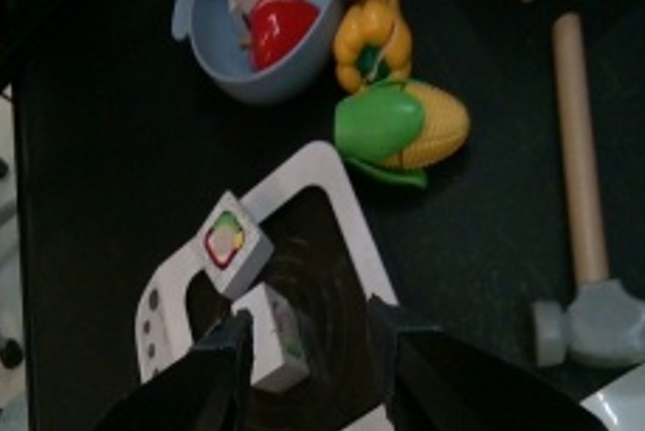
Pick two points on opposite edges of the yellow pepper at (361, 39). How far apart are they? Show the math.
Physical size ≈ 4.6 cm
Edge pixels: (334, 47), (408, 27)
Size in the image = √((408 - 334)² + (47 - 27)²) = 77 px
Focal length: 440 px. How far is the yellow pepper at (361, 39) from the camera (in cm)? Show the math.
Distance from the camera = focal length × physical size / size in the image = 440 × 4.6 / 77 = 26.3 cm
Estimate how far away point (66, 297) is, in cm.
40.0
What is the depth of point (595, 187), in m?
0.23
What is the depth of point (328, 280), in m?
0.26
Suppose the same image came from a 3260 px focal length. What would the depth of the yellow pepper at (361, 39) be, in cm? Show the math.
Distance from the camera = focal length × physical size / size in the image = 3260 × 4.6 / 77 = 194.8 cm
